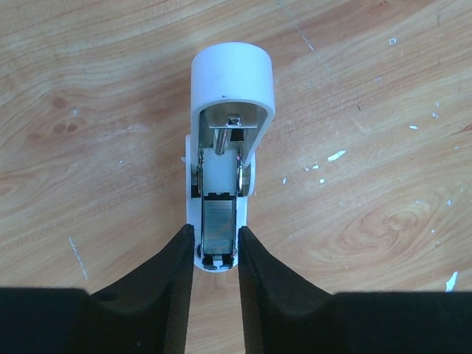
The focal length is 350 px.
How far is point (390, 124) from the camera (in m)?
0.161
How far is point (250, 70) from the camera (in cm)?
8.4
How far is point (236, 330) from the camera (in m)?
0.187
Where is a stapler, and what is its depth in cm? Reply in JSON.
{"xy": [232, 93], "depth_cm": 8.2}
